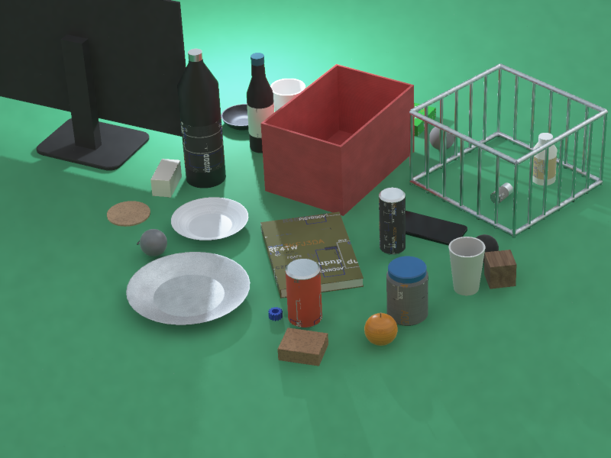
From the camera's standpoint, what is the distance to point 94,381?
118.38 inches

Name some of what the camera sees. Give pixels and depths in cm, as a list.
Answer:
- monitor [95,72]: 359.0 cm
- block [499,269]: 317.2 cm

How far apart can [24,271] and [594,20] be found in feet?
5.446

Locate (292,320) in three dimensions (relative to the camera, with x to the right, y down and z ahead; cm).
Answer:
(-2.6, 17.6, 311.4)

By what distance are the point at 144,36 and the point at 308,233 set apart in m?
0.563

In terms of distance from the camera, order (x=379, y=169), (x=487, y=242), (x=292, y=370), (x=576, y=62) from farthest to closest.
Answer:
(x=576, y=62)
(x=379, y=169)
(x=487, y=242)
(x=292, y=370)

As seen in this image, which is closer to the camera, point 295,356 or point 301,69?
point 295,356

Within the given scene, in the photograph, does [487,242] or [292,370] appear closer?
[292,370]

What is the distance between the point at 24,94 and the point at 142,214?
0.484 m

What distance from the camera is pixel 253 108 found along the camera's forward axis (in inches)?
141.63

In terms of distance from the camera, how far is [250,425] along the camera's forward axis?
9.467 feet

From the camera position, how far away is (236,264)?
10.694 ft

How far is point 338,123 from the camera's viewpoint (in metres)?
3.712

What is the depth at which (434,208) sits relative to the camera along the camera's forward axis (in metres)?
3.444

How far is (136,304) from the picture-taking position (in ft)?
10.397

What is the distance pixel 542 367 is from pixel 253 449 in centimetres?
56.4

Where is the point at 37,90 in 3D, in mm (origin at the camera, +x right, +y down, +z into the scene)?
(-609, -315, 3699)

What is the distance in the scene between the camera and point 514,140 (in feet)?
11.936
